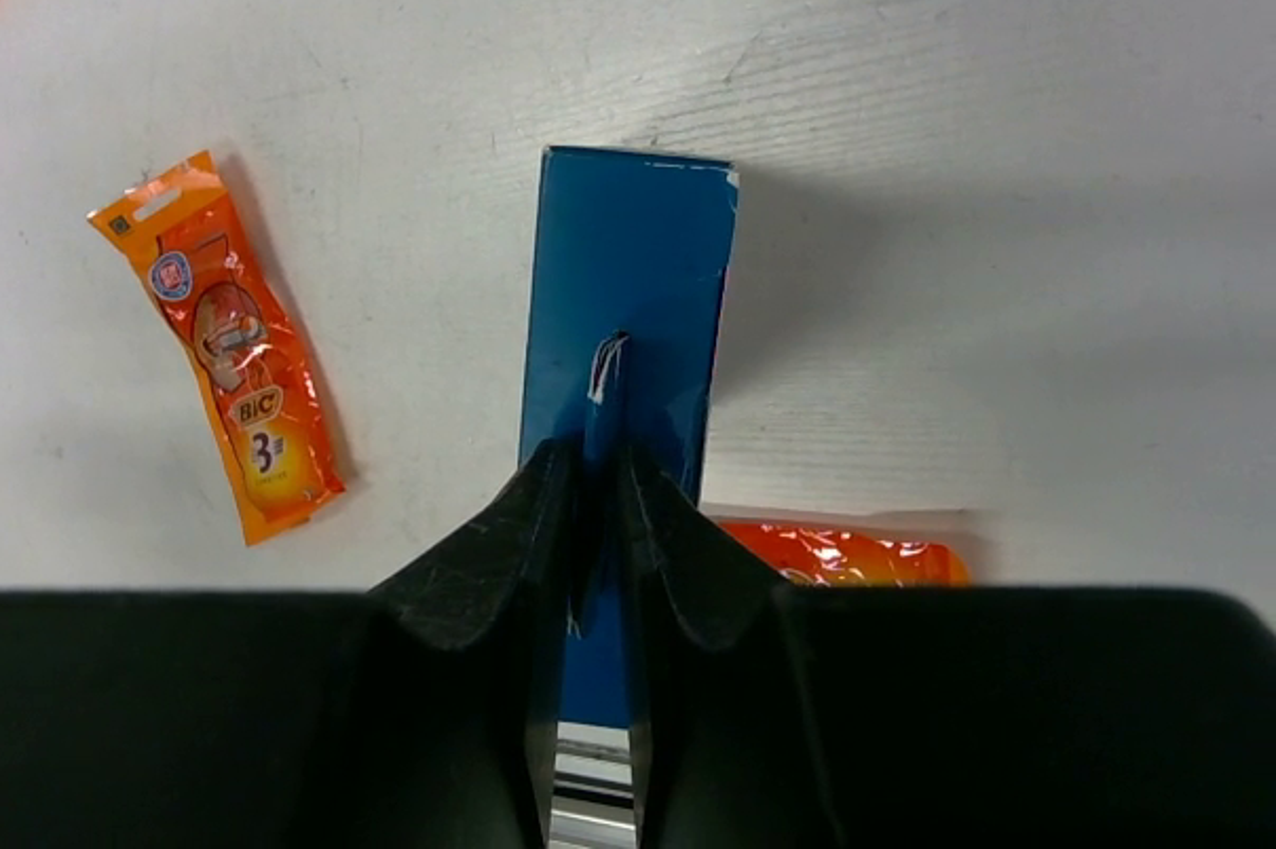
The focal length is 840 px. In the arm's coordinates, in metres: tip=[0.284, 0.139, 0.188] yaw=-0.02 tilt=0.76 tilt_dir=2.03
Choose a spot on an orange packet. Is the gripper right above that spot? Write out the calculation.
Orange packet: at (174, 224)
Spot straight below the gripper: (579, 443)
Error right in the image: about -0.286 m
Error up in the image: about 0.018 m
Image right, in the arm's axes = (cos(yaw), sin(yaw)) = (cos(-0.02), sin(-0.02)) = (1.000, -0.020)
Image up, in the arm's axes = (-sin(yaw), cos(yaw)) = (0.020, 1.000)
Move = error right * image right + error up * image up = -0.286 * (1.000, -0.020) + 0.018 * (0.020, 1.000) = (-0.286, 0.024) m
Goal = tip + move = (0.284, 0.139) + (-0.286, 0.024) = (-0.002, 0.163) m
Distance to move = sqrt((-0.286)^2 + 0.024^2) = 0.287 m
Lined up (within 0.02 m)? 0.287 >= 0.02, so no
